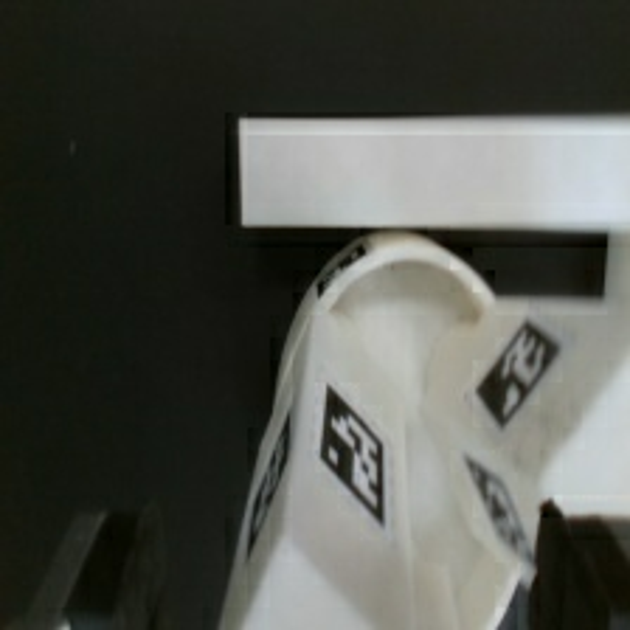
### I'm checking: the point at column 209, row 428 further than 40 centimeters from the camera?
No.

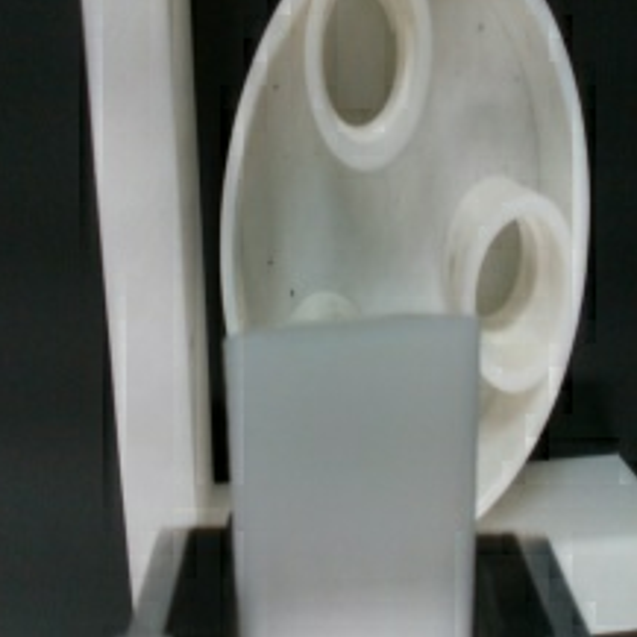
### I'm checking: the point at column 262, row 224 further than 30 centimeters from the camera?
No.

